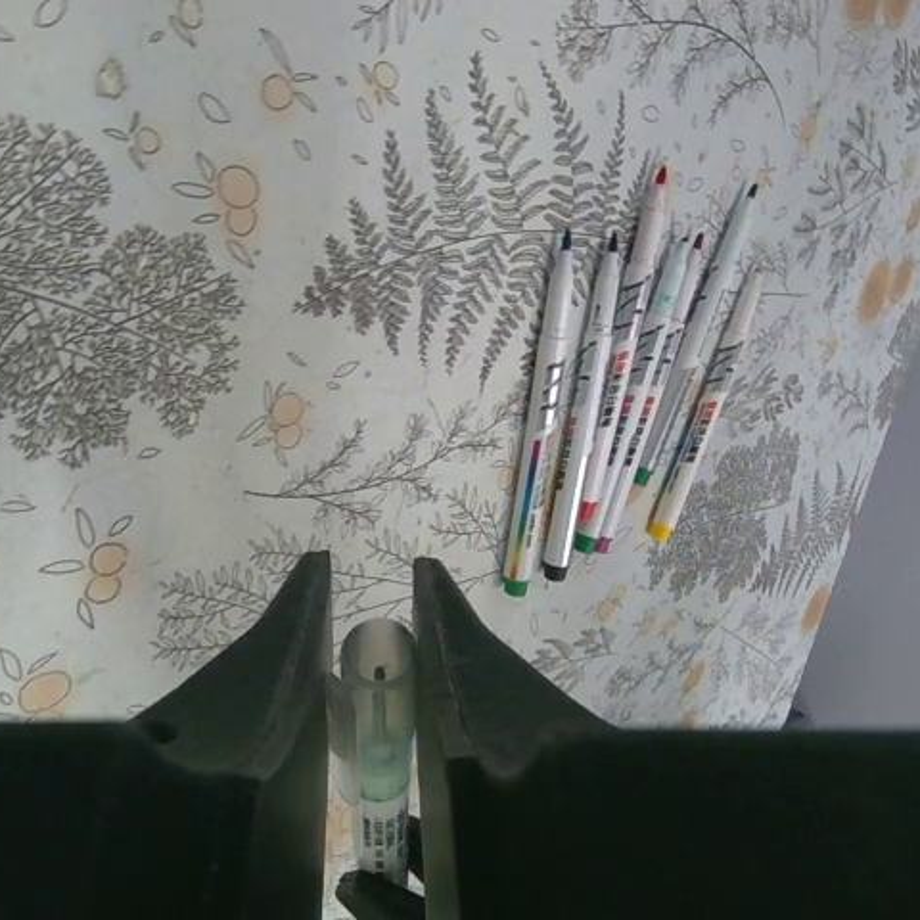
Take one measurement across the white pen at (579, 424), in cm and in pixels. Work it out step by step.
Actual span ~ 13.4 cm
Endpoints: (550, 580), (616, 237)
Apparent span = sqrt((616 - 550)**2 + (580 - 237)**2) = 349 px
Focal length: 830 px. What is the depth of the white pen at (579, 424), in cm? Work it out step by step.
Depth = focal length * actual span / apparent span = 830 * 13.4 / 349 = 31.9 cm
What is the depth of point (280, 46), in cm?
19.2
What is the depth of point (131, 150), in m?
0.177
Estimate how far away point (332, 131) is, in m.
0.208
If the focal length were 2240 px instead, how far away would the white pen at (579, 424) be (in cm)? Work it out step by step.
Depth = focal length * actual span / apparent span = 2240 * 13.4 / 349 = 86.0 cm
